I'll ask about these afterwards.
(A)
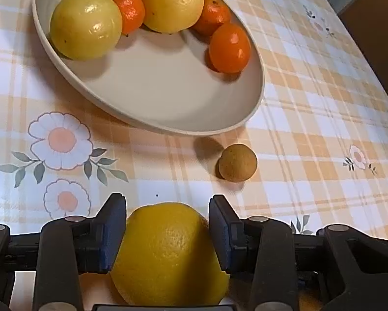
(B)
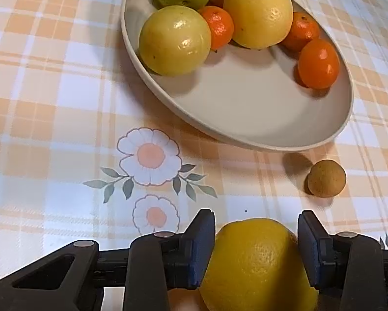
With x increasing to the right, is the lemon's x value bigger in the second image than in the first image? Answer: yes
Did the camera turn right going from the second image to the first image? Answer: yes
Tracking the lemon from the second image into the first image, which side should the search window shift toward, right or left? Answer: left
